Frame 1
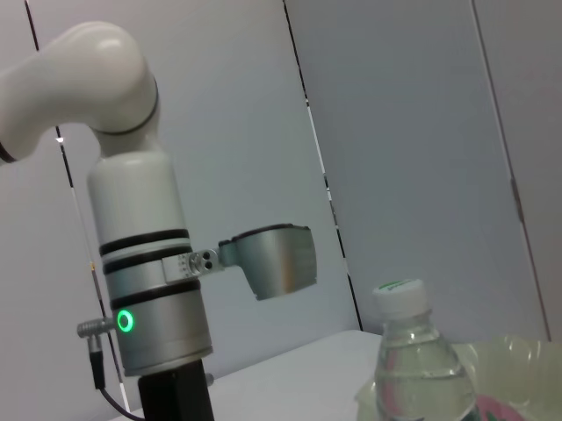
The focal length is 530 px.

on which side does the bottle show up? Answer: right
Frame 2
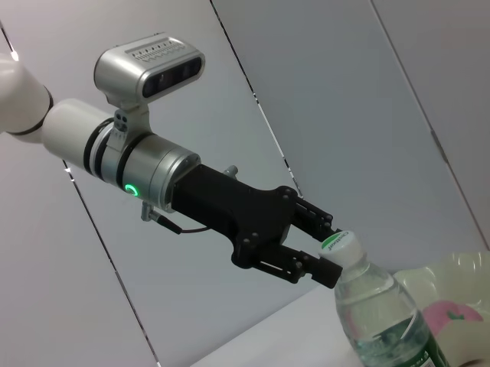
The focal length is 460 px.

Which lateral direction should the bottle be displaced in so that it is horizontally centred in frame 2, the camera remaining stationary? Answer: left
